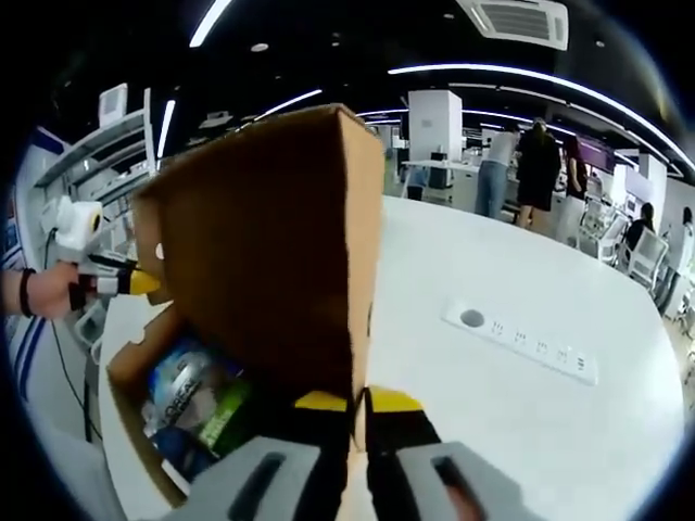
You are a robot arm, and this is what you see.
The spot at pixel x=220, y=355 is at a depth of 19.5 centimeters.
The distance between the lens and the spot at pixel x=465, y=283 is 40.3 centimeters.
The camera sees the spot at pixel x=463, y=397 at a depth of 21.7 centimeters.
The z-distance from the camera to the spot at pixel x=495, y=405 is 20.0 centimeters.
